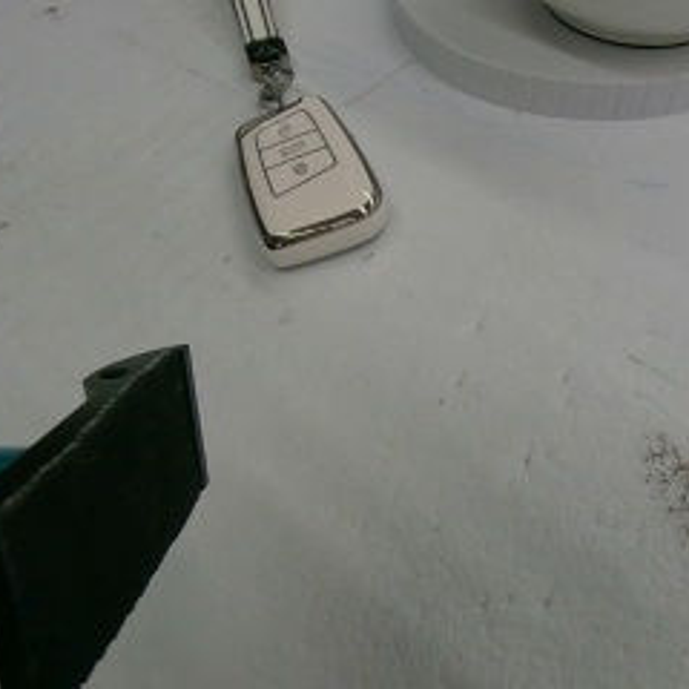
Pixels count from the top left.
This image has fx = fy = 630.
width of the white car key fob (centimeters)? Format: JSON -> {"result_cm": 3.6}
